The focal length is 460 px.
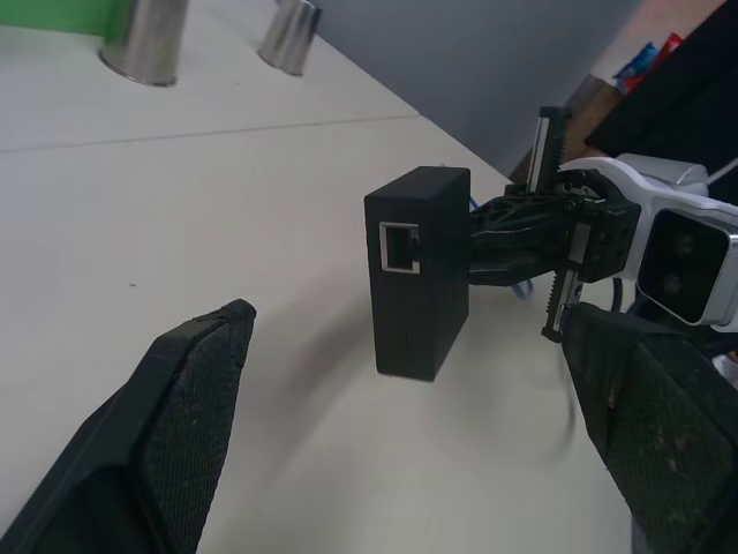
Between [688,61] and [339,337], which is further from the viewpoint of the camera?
[688,61]

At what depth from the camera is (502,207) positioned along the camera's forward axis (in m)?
0.199

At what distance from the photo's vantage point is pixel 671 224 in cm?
18.2

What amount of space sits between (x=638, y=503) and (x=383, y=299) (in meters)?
0.084

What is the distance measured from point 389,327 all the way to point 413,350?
11 mm

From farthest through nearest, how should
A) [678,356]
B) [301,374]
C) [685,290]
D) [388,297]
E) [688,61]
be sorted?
[688,61] → [301,374] → [685,290] → [388,297] → [678,356]

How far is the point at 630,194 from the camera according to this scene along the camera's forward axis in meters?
0.195

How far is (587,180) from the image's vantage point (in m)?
0.203

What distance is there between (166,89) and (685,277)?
38.9 cm

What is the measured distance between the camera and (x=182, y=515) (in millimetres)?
67

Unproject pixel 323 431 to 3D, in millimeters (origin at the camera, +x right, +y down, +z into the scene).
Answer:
(-22, 72, 215)

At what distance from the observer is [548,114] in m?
0.201

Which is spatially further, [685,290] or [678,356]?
[685,290]

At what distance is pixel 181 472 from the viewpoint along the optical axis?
0.066 metres

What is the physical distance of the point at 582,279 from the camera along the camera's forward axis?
201 millimetres

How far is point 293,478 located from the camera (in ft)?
0.626

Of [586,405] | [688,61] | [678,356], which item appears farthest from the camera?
[688,61]

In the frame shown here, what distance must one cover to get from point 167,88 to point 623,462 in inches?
16.42

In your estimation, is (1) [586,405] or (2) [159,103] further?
(2) [159,103]

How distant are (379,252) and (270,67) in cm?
48.3

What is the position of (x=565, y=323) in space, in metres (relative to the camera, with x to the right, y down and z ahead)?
(0.045, 0.010, 0.103)

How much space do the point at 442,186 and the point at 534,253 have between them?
0.249 ft

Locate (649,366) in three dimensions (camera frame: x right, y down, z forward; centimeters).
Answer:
(4.4, 1.4, 7.1)
